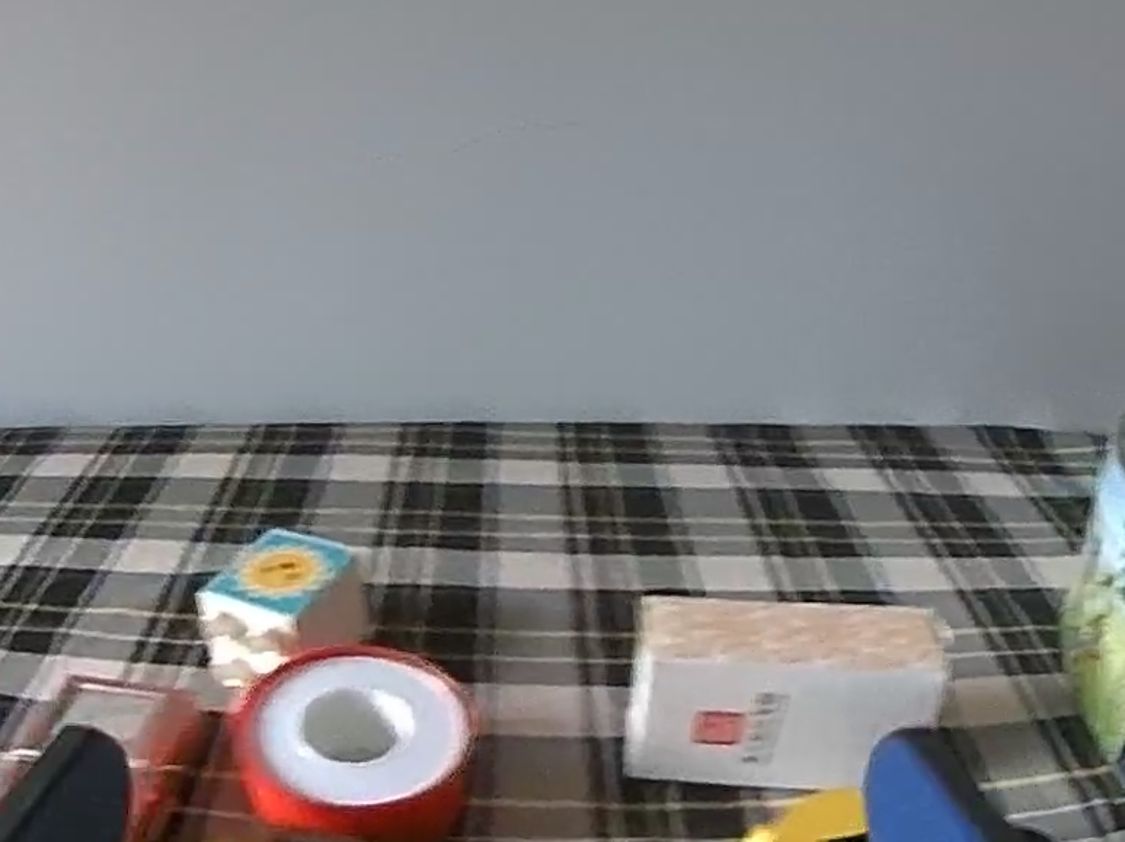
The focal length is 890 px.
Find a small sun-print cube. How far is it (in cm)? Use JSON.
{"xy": [288, 594], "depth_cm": 23.5}
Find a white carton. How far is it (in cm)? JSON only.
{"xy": [741, 692], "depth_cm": 19.9}
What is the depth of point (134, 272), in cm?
37.5
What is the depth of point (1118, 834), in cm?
18.1
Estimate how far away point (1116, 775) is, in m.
0.200
